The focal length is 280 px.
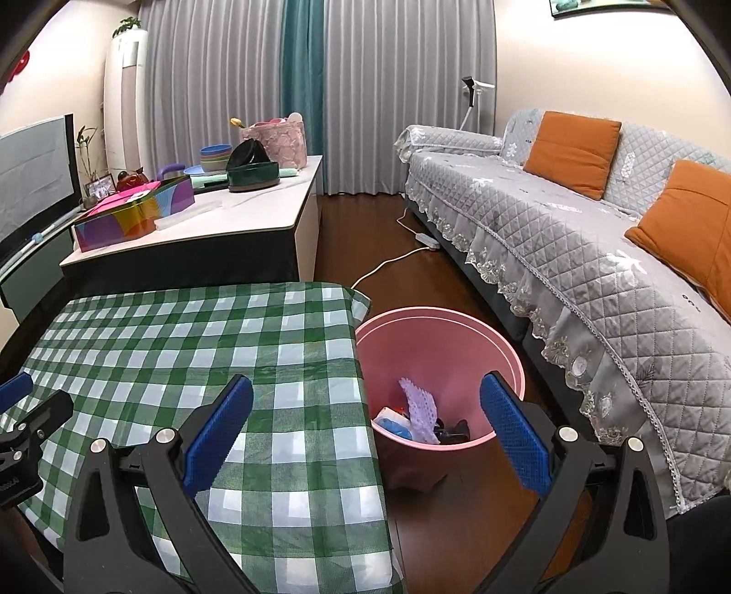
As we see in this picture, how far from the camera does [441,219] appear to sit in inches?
45.21

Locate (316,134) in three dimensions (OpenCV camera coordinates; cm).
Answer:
(-37.0, -126.4, 185.0)

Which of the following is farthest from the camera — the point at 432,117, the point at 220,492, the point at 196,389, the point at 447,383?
the point at 432,117

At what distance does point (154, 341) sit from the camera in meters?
0.318

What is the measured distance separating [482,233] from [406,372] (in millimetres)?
541

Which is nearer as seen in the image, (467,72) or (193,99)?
(193,99)

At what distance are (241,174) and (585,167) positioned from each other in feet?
4.213

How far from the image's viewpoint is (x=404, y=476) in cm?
38.7

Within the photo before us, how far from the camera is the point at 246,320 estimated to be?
0.370 m

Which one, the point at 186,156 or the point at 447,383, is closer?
the point at 447,383

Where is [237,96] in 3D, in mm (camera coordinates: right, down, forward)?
(-981, -1562, 1569)

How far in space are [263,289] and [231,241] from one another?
0.091m

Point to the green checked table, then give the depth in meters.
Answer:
[182,347], 0.314 meters

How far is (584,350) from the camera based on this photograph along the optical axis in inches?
16.43

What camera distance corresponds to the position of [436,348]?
47.0 centimetres

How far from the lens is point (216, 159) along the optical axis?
29.94 inches

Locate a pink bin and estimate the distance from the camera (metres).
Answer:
(438, 337), 0.460 metres

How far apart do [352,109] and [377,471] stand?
225.0 centimetres

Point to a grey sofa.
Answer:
(594, 246)

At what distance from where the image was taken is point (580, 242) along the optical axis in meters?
0.424
